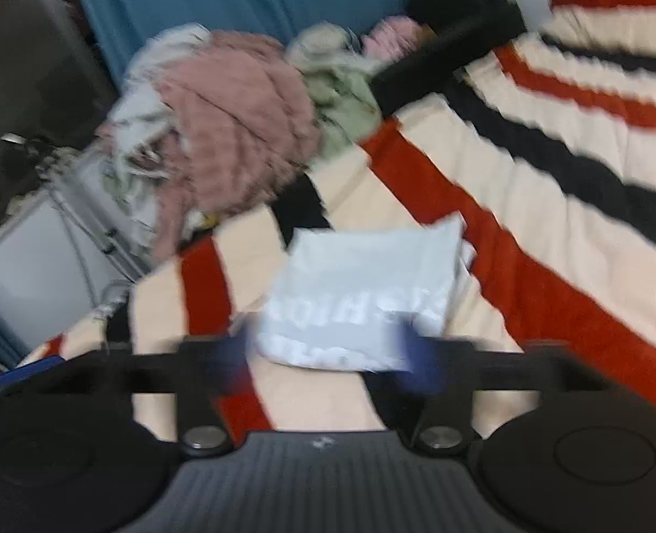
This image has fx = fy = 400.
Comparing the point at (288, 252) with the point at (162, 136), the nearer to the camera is the point at (288, 252).
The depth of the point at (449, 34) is 1069 millimeters.
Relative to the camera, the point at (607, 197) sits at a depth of 403 millimeters.
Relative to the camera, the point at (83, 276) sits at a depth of 1670 millimeters.
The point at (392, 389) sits 381 millimeters from the camera.
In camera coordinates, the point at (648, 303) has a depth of 294 millimeters.
